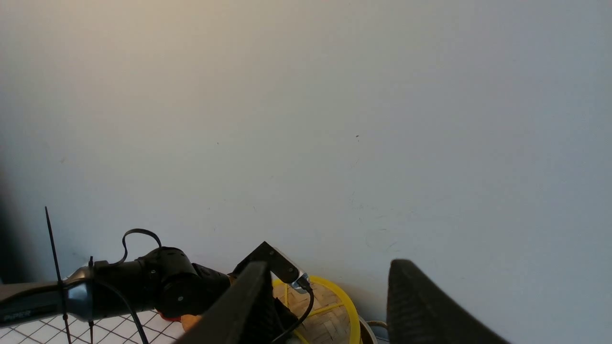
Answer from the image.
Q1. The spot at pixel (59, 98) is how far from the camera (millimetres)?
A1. The depth is 916 mm.

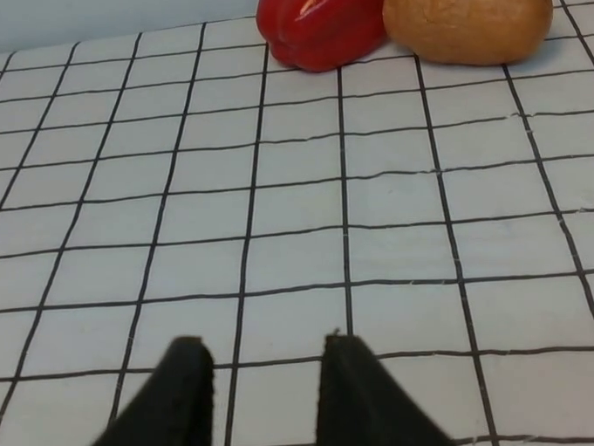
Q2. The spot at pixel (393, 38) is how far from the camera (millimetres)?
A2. The depth is 466 mm.

